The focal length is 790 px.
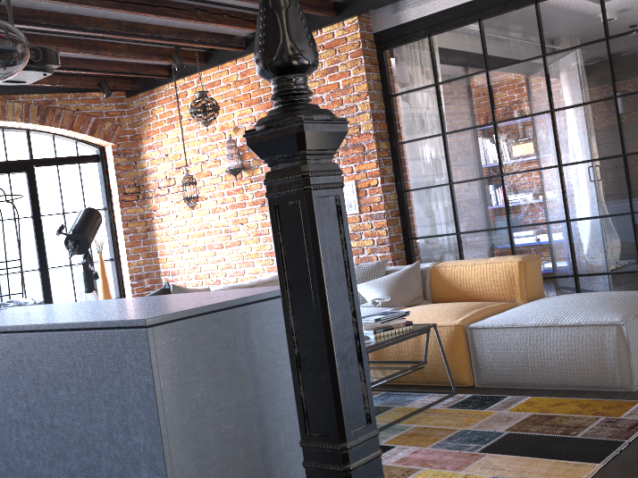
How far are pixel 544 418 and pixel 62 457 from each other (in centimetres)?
223

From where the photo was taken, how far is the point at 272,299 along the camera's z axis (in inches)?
88.7

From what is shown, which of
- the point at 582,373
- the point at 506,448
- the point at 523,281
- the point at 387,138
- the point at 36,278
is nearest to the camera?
the point at 506,448

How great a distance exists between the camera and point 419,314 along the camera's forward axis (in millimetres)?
4803

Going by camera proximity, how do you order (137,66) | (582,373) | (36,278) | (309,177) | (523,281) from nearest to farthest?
(309,177) → (582,373) → (523,281) → (137,66) → (36,278)

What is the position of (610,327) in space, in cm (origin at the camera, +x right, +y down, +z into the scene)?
(143, 43, 394)

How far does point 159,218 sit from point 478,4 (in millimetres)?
3799

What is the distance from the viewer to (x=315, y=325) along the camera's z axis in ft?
6.40

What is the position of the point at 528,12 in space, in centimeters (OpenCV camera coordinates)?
(143, -155, 540)

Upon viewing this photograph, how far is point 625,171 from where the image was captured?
200 inches

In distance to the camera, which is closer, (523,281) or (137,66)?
(523,281)

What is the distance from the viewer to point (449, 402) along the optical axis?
4.14 m

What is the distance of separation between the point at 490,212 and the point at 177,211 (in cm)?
323

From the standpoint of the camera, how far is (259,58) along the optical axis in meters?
1.96

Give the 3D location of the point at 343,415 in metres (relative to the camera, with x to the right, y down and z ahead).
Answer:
(0.06, 0.43, 1.93)

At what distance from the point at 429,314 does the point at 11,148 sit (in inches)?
1661

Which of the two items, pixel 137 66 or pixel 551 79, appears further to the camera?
pixel 137 66

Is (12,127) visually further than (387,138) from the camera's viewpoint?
Yes

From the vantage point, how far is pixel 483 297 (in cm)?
519

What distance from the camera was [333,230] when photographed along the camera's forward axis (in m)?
1.98

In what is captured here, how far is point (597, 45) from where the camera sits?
5.13m

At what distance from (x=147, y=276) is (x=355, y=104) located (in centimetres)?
305

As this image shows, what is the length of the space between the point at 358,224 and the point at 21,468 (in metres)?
4.15
